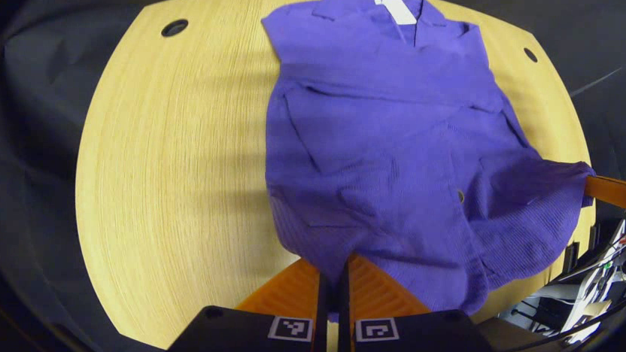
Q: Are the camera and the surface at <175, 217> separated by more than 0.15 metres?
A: yes
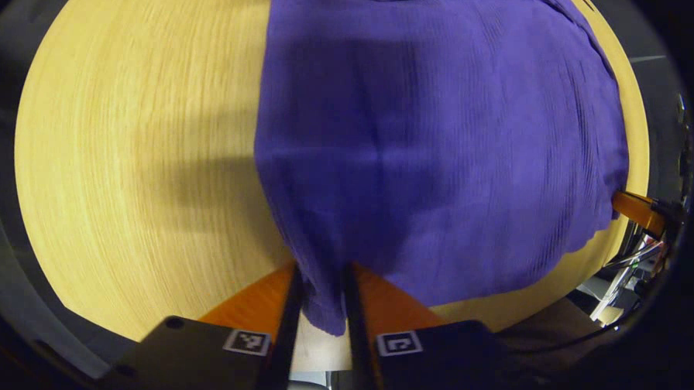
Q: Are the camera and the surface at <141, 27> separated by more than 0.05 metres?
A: yes
